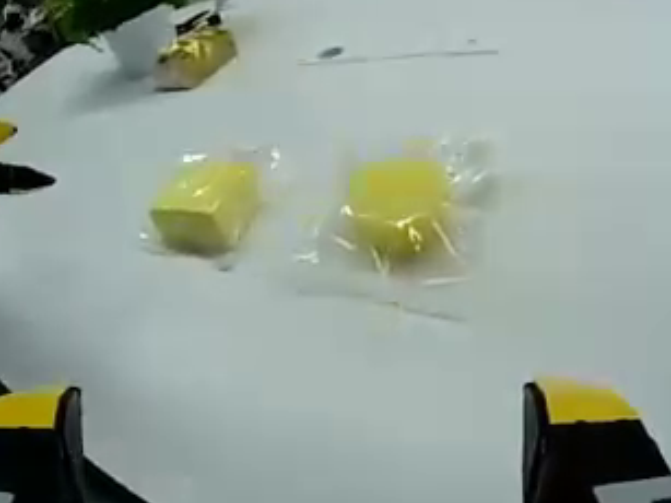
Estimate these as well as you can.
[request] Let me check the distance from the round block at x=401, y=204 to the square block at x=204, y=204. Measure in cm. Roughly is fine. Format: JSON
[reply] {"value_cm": 17}
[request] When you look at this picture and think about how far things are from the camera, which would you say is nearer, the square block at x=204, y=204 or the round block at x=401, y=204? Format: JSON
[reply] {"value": "round block"}
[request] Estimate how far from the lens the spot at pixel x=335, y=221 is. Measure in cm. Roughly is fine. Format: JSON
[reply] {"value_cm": 38}
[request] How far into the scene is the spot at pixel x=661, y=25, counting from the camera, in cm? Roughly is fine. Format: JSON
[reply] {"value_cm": 47}
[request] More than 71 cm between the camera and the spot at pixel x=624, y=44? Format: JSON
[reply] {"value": false}
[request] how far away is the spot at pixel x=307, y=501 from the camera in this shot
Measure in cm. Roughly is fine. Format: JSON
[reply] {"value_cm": 23}
